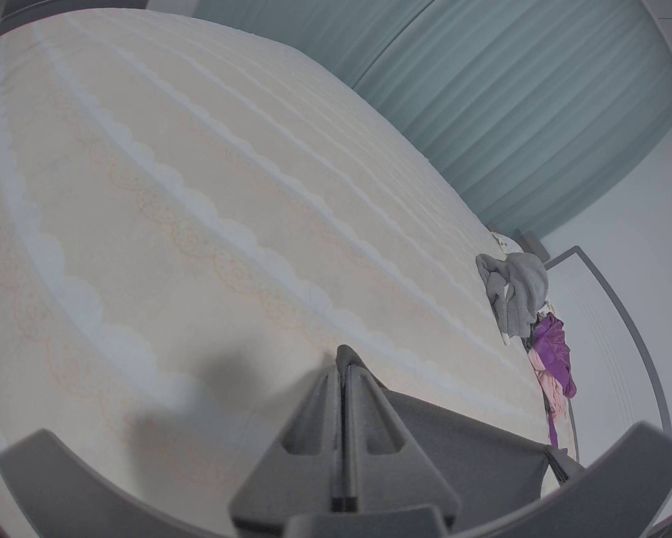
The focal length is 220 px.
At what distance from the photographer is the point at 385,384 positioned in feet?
0.40

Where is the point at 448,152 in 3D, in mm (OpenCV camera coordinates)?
(708, -735, 1161)

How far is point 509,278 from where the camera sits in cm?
37.1

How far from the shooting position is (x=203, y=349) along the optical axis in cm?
7.8

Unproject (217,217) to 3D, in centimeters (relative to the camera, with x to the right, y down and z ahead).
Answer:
(-6.7, -2.8, 11.1)

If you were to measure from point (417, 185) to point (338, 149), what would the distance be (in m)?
0.25

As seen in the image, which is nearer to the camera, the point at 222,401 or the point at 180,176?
the point at 222,401

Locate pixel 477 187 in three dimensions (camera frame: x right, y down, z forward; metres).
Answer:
(0.956, -0.545, 1.233)

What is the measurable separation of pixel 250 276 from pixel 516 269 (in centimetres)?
49.2

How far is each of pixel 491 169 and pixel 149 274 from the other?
5.385ft

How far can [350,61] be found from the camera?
97.3 cm

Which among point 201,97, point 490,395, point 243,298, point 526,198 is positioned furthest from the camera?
point 526,198

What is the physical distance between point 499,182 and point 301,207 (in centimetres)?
159.1

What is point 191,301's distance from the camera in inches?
3.28

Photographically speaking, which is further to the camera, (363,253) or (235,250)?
(363,253)

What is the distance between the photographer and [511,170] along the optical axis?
107.1cm

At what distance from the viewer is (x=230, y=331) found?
0.290ft

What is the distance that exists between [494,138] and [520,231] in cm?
76.4

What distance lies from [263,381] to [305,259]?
75 mm

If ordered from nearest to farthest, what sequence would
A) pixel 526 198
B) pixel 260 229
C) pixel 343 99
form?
pixel 260 229 → pixel 343 99 → pixel 526 198

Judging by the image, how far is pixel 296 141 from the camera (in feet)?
0.69

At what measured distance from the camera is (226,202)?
11.9cm
